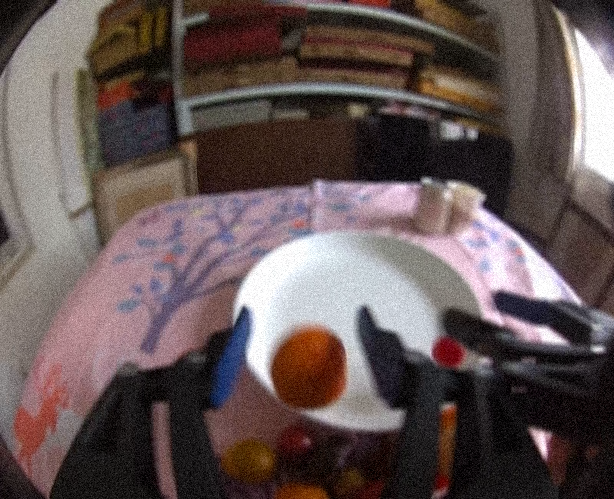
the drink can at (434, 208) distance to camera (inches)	13.8
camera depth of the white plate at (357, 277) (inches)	11.4
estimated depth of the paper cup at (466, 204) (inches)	13.3
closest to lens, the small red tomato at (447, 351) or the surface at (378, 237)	small red tomato at (447, 351)
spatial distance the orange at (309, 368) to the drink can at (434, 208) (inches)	14.2
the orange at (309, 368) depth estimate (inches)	3.7
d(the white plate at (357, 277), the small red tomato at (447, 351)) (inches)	6.2
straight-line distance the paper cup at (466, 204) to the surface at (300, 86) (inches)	36.4
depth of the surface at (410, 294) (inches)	10.2
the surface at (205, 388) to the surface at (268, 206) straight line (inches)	17.0
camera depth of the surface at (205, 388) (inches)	2.6
